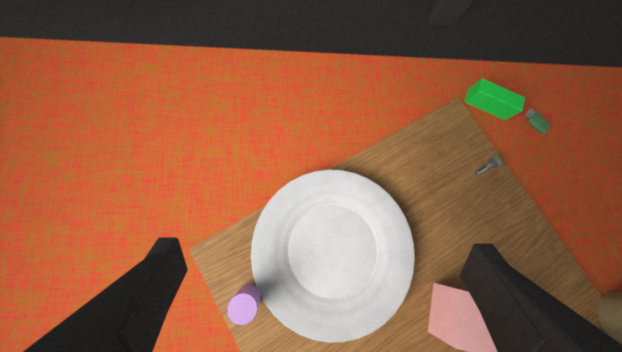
The camera sees the bolt at [491, 163] at a depth of 34.6 cm.
The distance between the lens and the cylinder at [244, 304] is 23.4 cm.
The camera sees the plug at [537, 121] at a depth of 37.5 cm.
Measured point to point, the point at [557, 284] and the bolt at [491, 163] are 16.4 cm apart.
